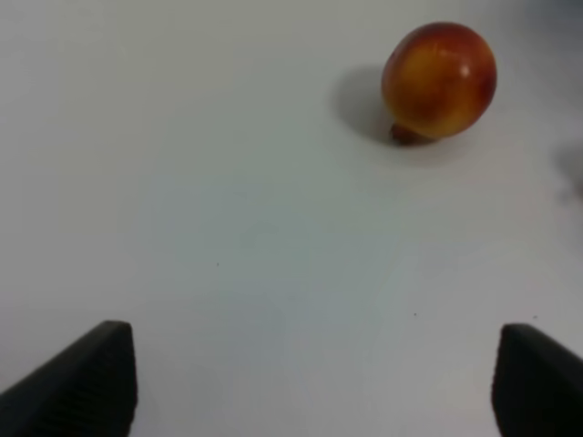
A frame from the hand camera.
**Question:** Measure how far the fruit sits above or below the gripper's centerline in the wrist view. Use cm. Reply in plain English.
**Answer:** That's 2.3 cm up, gripper frame.

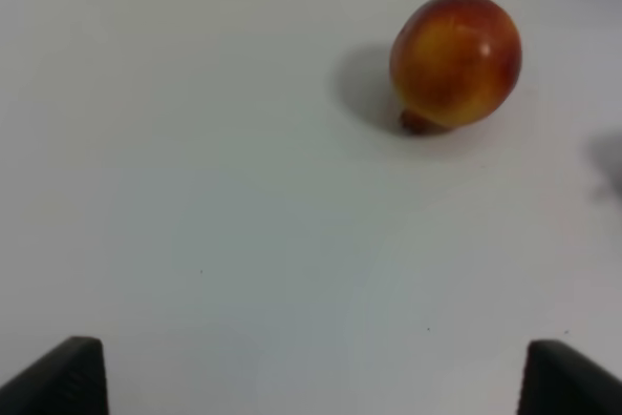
**Question:** Measure how far the fruit sits above or below the gripper's centerline in the wrist view. Use cm. Reply in plain English.
**Answer:** That's 1.6 cm up, gripper frame.

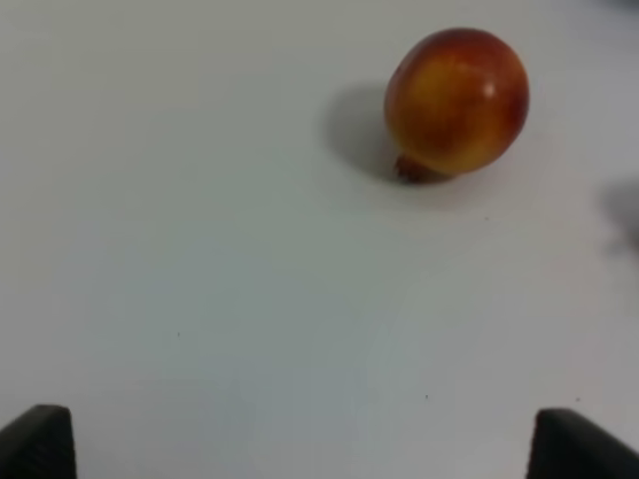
**Question:** Measure how far the fruit sits above or below the gripper's centerline in the wrist view. Use cm. Reply in plain English.
**Answer:** That's 1.9 cm up, gripper frame.

